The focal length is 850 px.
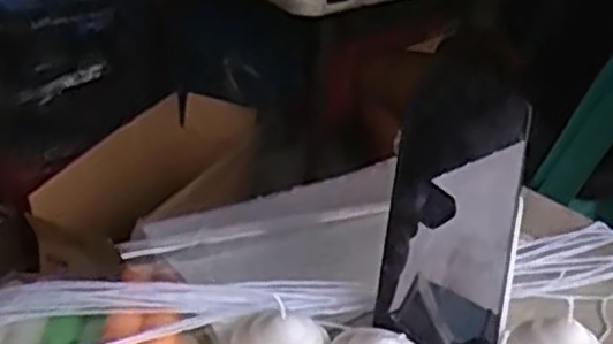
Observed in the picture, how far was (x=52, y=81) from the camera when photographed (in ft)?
5.256

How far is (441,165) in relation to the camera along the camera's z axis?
509 millimetres

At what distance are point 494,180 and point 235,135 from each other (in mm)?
1247

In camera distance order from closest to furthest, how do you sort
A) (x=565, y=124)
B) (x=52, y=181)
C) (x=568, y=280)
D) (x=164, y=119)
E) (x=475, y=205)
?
(x=475, y=205) < (x=568, y=280) < (x=565, y=124) < (x=52, y=181) < (x=164, y=119)

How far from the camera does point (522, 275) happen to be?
0.637 metres

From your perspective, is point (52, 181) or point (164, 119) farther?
point (164, 119)

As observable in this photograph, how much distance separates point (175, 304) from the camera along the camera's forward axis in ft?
1.707

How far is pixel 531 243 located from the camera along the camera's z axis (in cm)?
64.5

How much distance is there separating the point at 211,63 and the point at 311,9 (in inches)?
16.91

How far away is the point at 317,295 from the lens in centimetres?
53.3

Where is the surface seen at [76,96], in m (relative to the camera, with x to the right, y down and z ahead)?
(-0.433, -0.143, 1.627)

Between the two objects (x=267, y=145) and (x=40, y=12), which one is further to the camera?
(x=267, y=145)

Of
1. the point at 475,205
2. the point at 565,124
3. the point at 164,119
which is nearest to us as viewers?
the point at 475,205

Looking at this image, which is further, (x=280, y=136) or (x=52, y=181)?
(x=280, y=136)

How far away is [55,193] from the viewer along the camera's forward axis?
149.1cm

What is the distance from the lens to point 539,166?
1.289 meters

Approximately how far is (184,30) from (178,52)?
4.9 centimetres

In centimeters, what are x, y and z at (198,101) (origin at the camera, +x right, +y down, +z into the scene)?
(-21.6, -14.1, 172.4)

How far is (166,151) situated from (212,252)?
1.126m

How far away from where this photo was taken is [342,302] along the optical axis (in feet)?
1.758

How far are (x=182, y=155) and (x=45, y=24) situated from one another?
13.91 inches

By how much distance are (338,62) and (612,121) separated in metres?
0.644

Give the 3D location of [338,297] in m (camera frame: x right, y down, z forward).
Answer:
(0.020, 0.080, 0.536)
